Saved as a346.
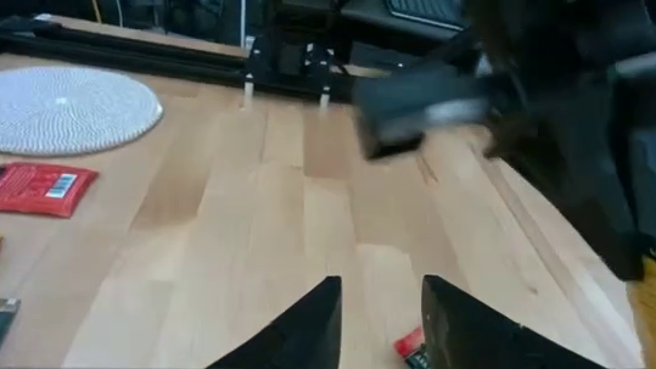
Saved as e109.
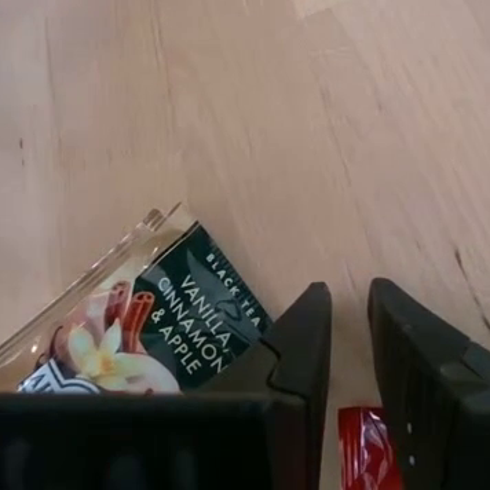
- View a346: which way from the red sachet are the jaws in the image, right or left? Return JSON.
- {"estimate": "right"}
